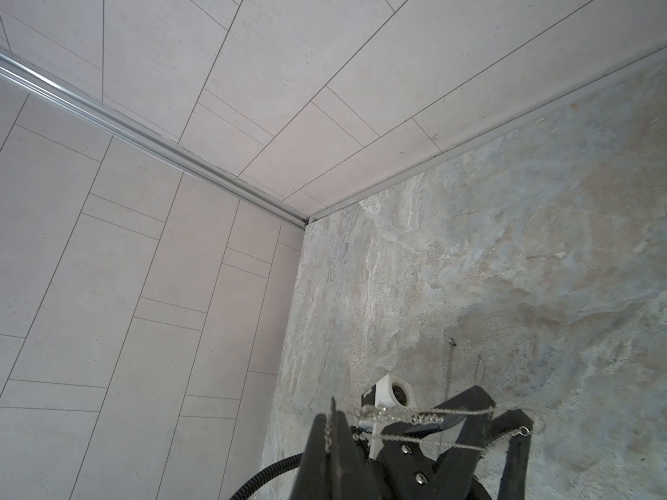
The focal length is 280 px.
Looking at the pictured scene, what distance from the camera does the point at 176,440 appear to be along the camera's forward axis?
532 millimetres

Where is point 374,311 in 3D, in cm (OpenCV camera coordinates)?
(6.6, 9.6, 46.5)

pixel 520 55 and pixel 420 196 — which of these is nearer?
pixel 520 55

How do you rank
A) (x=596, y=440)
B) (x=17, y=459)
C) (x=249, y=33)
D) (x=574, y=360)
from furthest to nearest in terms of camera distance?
(x=17, y=459) > (x=249, y=33) > (x=574, y=360) > (x=596, y=440)

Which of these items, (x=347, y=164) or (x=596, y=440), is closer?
(x=596, y=440)

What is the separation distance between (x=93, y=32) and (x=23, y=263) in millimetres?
361

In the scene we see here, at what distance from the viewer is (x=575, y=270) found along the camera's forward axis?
281 mm

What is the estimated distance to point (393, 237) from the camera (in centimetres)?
48.2

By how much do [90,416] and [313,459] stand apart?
0.62 meters

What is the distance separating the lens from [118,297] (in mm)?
520

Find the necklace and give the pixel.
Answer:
[422, 417]

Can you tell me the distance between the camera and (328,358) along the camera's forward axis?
51.3cm

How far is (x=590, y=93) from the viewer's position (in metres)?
0.32

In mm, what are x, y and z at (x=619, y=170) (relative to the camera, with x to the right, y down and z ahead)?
(274, -70, 282)

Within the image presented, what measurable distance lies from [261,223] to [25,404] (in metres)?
0.52

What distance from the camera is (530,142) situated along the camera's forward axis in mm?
357

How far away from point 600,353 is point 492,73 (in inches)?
12.03

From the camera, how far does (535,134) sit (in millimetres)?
357
